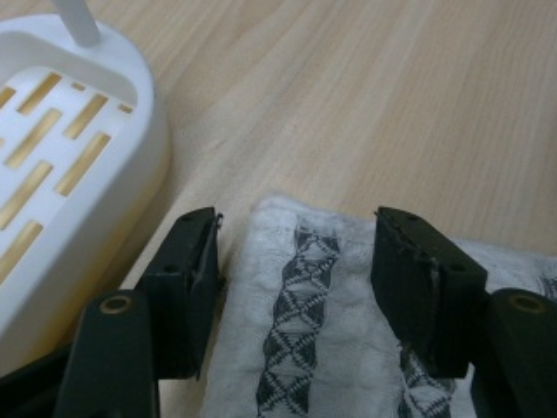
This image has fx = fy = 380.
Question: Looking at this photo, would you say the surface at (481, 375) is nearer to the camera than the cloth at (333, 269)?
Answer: Yes

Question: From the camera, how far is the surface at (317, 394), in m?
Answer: Roughly 0.096 m

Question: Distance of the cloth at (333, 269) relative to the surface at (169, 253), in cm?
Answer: Roughly 5.1 cm

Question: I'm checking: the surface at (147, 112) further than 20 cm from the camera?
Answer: No

